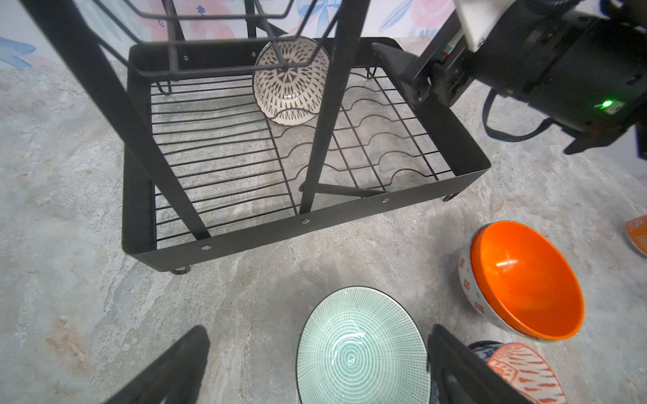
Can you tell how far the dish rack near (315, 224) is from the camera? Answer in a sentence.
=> Measured from the camera, the dish rack near (315, 224) is 25.3 centimeters away.
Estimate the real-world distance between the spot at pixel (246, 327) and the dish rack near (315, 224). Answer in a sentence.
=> Between the spot at pixel (246, 327) and the dish rack near (315, 224), the distance is 12.2 centimeters.
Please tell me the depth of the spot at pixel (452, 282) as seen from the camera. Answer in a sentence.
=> The distance from the camera to the spot at pixel (452, 282) comes out to 29.0 centimeters.
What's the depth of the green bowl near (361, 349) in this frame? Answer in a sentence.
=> From the viewpoint of this photo, the green bowl near (361, 349) is 22.7 centimeters away.
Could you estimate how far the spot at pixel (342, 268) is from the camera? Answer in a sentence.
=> The depth at the spot at pixel (342, 268) is 27.6 centimeters.
